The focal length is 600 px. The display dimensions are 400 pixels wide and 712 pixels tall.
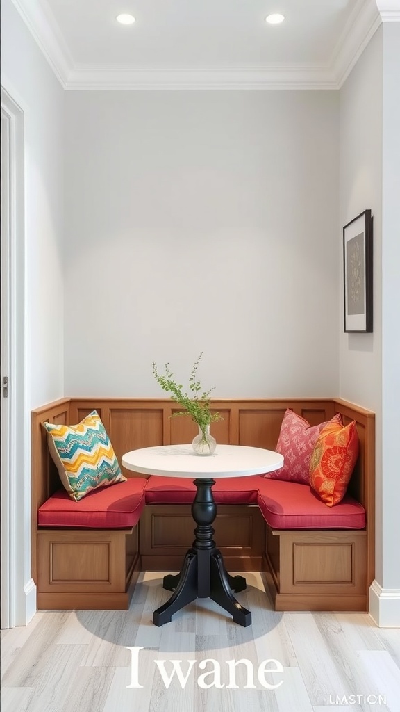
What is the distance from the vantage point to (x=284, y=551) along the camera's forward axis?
2.93 metres

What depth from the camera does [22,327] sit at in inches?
112

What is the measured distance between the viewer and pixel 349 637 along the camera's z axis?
105 inches

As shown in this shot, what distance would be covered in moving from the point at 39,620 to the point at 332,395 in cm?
206

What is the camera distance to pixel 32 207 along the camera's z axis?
3002 mm

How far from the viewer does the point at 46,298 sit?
3309 millimetres

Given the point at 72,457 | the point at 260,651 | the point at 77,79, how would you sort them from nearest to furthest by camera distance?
the point at 260,651 < the point at 72,457 < the point at 77,79

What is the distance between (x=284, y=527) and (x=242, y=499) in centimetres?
39

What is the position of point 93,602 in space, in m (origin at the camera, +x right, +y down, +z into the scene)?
(-0.52, 1.21, 2.95)

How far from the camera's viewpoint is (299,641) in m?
2.62

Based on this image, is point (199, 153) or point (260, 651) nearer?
point (260, 651)

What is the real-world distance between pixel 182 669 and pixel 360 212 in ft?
7.77

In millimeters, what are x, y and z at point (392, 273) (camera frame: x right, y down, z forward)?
(907, -387, 2824)

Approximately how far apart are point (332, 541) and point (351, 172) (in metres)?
2.01

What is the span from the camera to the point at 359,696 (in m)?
2.20

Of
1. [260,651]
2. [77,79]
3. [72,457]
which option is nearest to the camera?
[260,651]

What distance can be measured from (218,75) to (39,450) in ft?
7.98

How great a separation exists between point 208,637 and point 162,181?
101 inches

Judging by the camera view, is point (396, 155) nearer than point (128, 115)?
Yes

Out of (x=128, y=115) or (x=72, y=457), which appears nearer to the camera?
(x=72, y=457)

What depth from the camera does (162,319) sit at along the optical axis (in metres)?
3.72

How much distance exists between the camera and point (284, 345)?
3.72 metres

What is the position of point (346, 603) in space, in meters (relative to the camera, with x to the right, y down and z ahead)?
(0.72, 1.21, 2.94)
